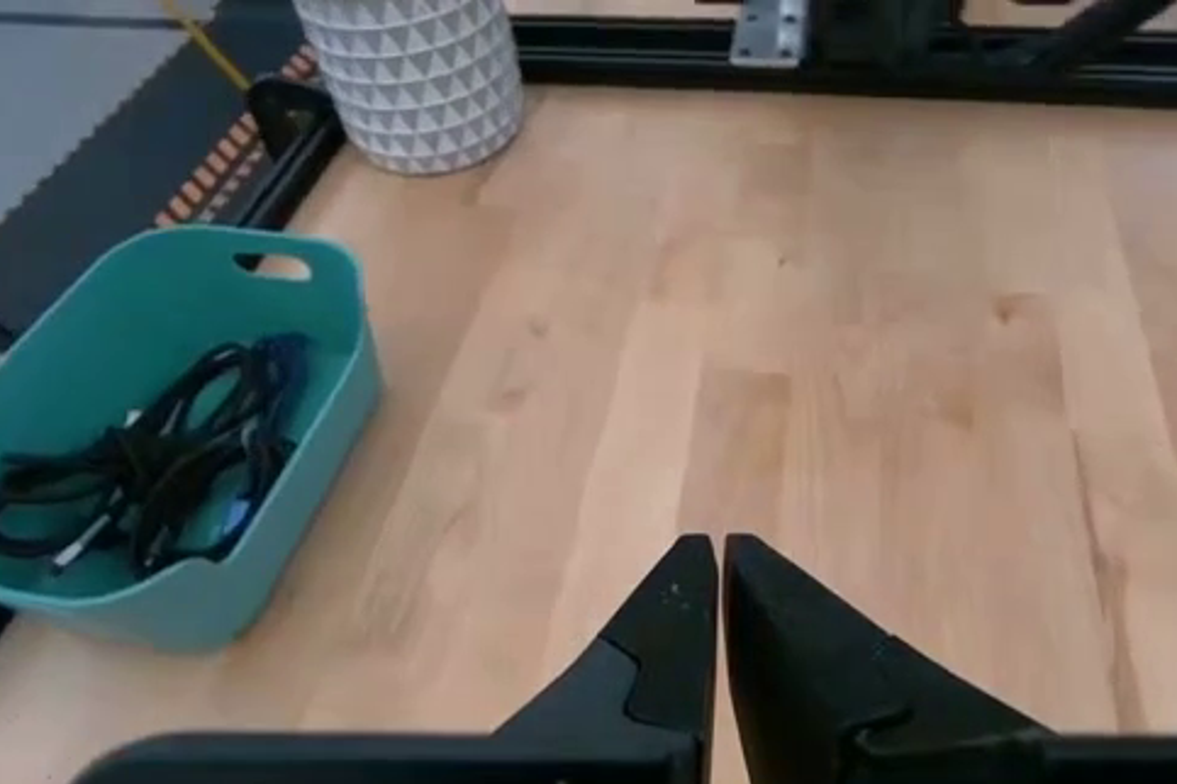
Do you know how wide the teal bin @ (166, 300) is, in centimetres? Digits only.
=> 15.3
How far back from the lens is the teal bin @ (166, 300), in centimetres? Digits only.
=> 41.8
